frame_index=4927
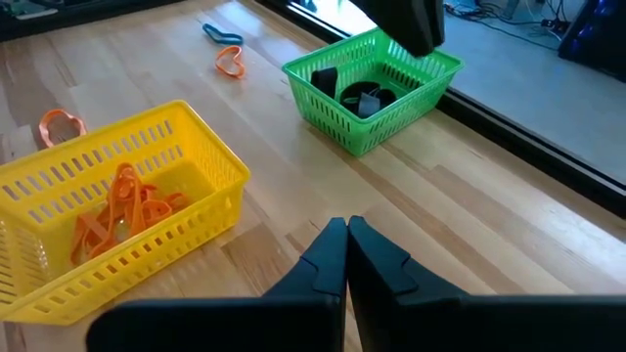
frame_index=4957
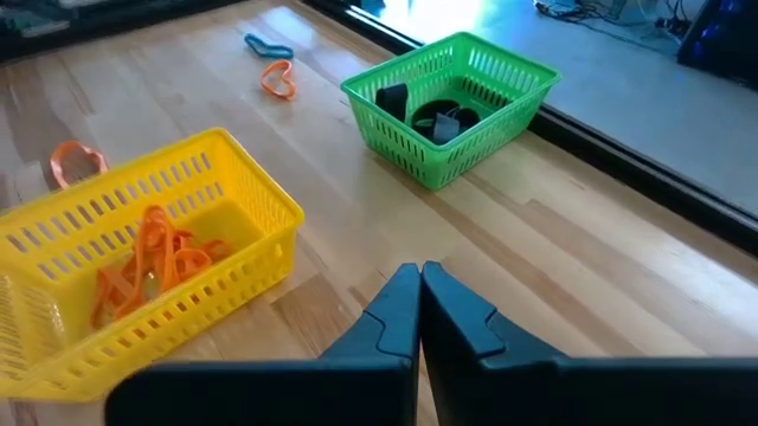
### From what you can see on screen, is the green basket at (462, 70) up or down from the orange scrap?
up

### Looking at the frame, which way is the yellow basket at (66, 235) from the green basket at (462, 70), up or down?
down

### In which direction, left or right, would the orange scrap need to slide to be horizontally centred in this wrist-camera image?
right

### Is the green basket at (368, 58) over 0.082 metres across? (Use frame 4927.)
yes

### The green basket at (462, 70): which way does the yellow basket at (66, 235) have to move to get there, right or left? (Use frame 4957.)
right

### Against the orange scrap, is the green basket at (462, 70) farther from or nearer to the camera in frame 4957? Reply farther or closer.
farther

